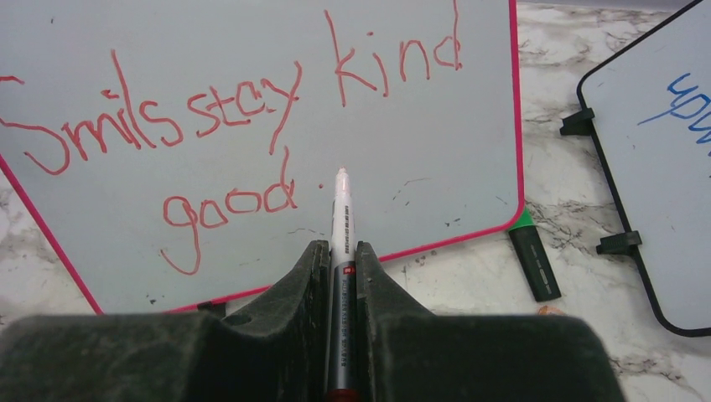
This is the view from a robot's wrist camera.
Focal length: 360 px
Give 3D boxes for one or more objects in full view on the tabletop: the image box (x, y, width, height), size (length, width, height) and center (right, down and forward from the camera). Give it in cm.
- black and green marker: [508, 208, 53, 94]; [8.5, 2.6, 1.8]; [17.2, 5.5, 35.3] cm

